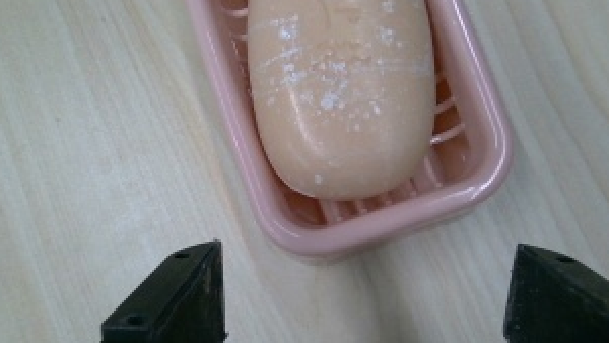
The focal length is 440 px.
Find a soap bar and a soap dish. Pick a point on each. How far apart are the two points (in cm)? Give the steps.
Soap bar: pixel (340, 45), depth ≈ 12.9 cm
Soap dish: pixel (317, 228), depth ≈ 13.9 cm
Difference in the image plane ≈ 5.4 cm
Depth difference = 13.9 - 12.9 = 1.0 cm
Total distance = sqrt(difference in the image plane^2 + depth difference^2) = sqrt(5.4^2 + 1.0^2) = 5.5 cm
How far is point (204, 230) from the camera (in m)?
0.17
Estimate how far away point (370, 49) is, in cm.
12.9
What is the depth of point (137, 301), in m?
0.07
